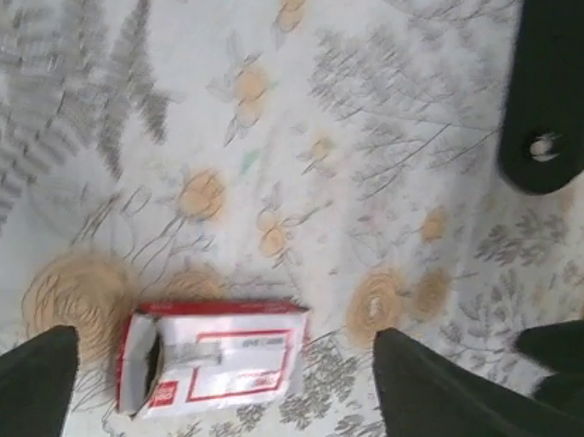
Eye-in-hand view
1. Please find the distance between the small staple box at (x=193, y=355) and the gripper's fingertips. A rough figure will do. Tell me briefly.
My estimate: 0.05 m.
